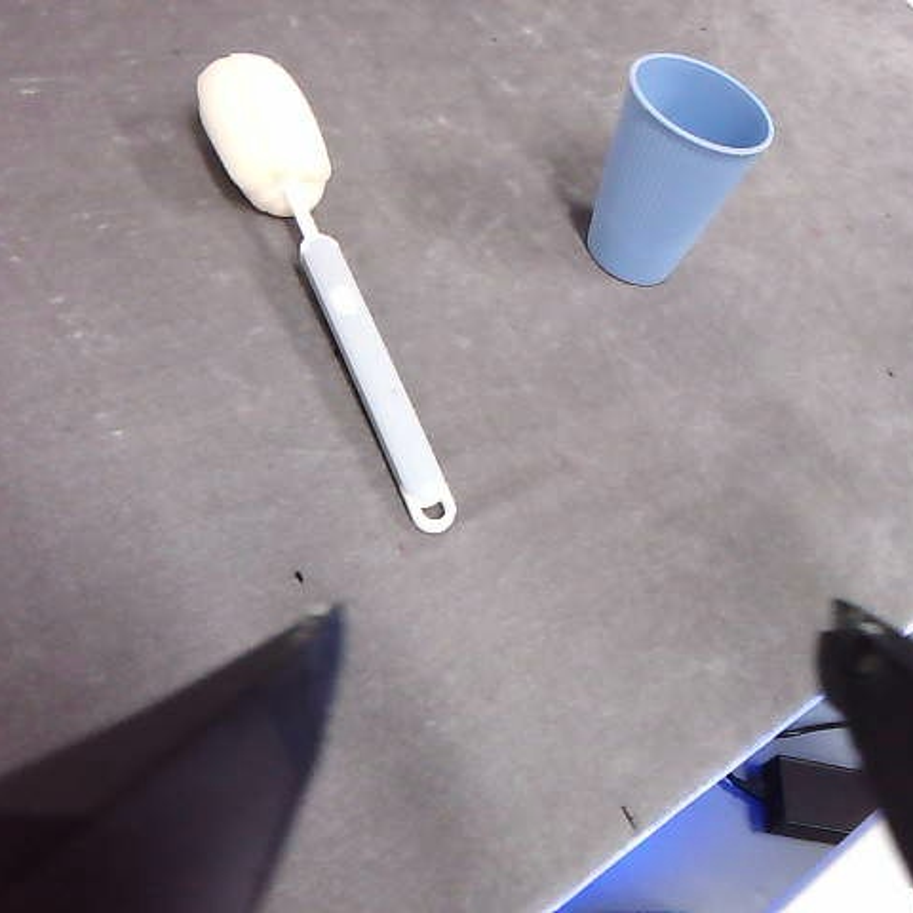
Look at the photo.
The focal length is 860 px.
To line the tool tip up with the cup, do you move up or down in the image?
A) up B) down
A
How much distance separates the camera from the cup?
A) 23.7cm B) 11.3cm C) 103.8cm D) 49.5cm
D
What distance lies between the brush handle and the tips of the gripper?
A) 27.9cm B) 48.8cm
A
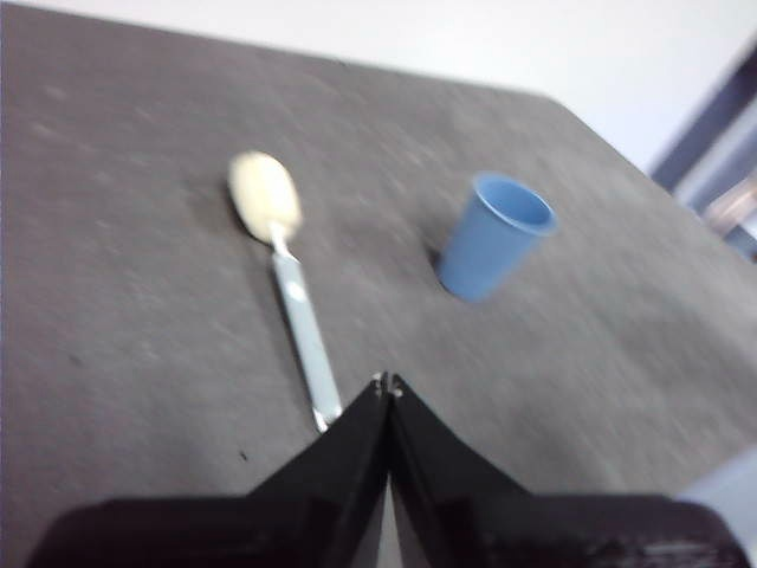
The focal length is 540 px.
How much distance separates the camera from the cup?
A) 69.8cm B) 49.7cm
B
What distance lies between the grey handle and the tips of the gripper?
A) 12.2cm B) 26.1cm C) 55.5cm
B
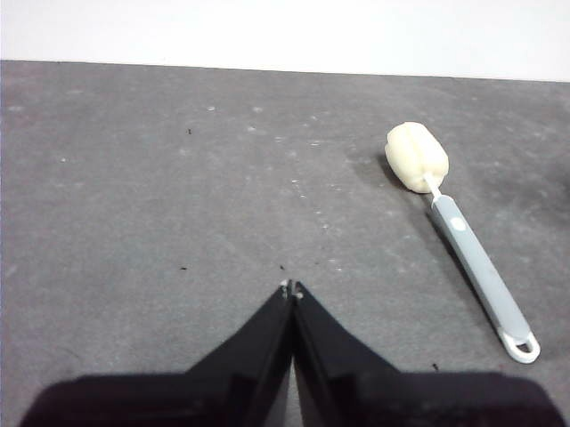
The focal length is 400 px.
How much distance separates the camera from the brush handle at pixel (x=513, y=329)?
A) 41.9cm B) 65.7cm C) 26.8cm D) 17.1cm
C
